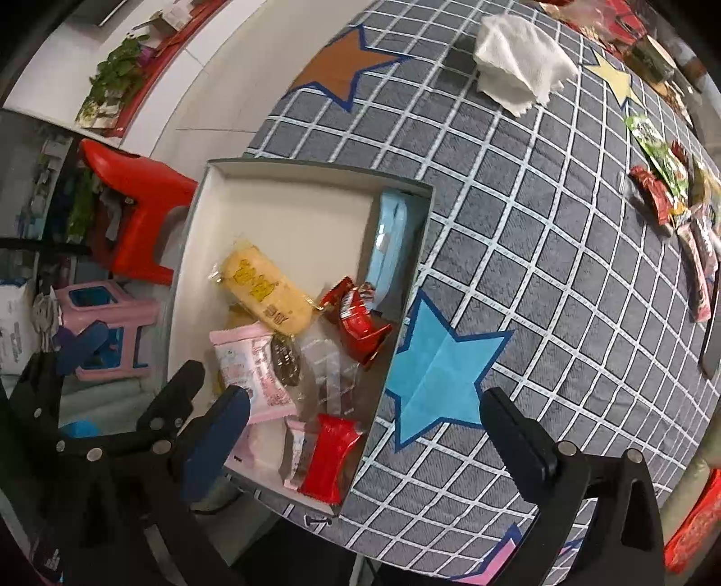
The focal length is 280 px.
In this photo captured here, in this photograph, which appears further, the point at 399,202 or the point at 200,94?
the point at 200,94

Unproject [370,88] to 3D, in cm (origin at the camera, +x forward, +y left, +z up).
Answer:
(21.3, -0.7, 21.6)

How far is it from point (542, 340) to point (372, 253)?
157mm

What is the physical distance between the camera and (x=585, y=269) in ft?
0.61

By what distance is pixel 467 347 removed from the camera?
8.21 inches

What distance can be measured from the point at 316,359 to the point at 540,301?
190mm

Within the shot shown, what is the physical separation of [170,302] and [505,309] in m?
0.30

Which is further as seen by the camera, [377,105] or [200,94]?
[200,94]

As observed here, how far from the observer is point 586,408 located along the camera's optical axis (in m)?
0.19

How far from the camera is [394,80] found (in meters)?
0.21

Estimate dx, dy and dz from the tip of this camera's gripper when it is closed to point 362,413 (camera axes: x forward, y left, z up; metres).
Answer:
(0.076, 0.001, -0.045)

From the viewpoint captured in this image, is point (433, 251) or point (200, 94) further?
point (200, 94)

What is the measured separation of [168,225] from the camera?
89.9cm

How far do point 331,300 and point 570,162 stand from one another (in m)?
0.26

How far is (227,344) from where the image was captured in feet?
0.66

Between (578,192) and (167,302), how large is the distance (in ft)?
4.04

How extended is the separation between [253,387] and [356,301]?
0.348ft

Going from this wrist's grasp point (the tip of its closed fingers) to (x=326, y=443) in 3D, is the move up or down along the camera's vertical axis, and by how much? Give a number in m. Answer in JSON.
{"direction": "down", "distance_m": 0.069}

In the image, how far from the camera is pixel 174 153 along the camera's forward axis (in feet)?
2.90

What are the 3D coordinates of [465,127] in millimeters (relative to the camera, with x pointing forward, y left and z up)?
(200, -92, 162)

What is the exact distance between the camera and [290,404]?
0.694 feet

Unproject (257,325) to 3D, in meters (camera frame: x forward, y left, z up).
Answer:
(0.216, 0.087, -0.015)

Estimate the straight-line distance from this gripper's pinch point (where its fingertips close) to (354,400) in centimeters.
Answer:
8.7

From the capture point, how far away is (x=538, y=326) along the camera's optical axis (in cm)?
19.7

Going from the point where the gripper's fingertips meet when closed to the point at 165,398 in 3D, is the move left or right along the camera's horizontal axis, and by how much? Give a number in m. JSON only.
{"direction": "left", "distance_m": 0.088}
